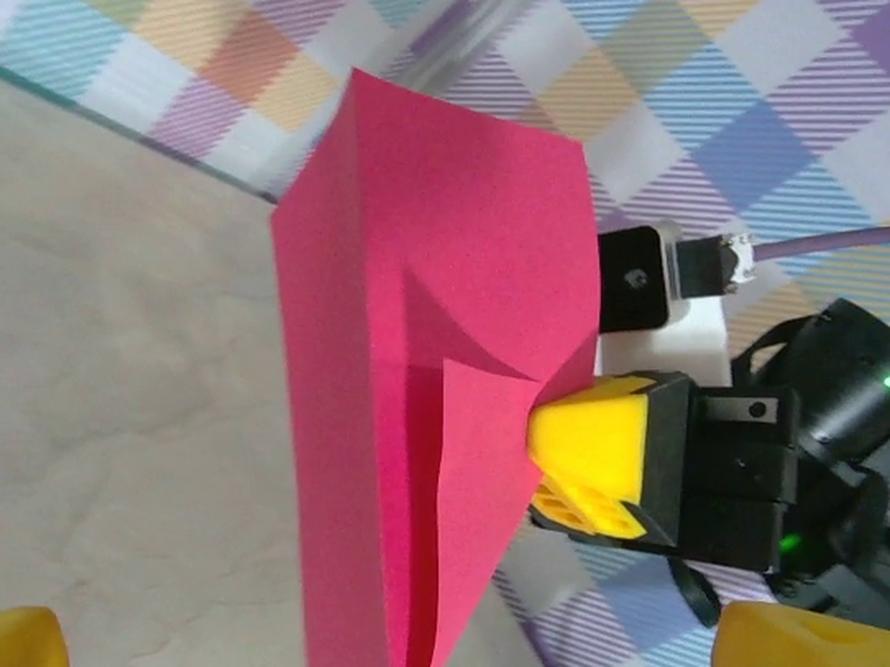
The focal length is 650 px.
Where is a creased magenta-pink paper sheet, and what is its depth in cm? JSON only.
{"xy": [435, 253], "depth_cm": 18.3}
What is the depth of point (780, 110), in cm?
67.4
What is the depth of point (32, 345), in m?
0.39
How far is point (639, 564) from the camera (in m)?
0.73
